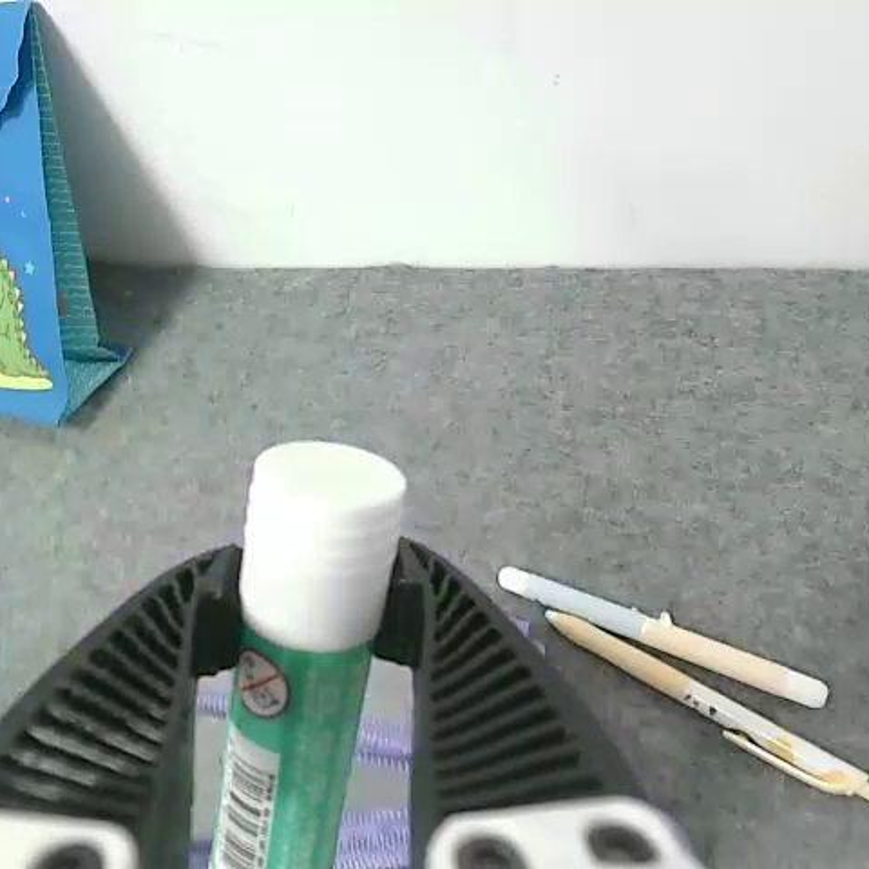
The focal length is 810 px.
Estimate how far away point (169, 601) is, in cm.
11.3
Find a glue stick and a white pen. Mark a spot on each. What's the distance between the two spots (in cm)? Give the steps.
Glue stick: at (324, 515), depth ≈ 11.1 cm
White pen: at (661, 634), depth ≈ 35.1 cm
Difference in the image plane ≈ 15.3 cm
Depth difference = 35.1 − 11.1 = 24.0 cm
Distance = √(difference in the image plane² + depth difference²) = √(15.3² + 24.0²) = 28.5 cm
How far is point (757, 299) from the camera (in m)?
0.45
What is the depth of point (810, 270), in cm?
45.0
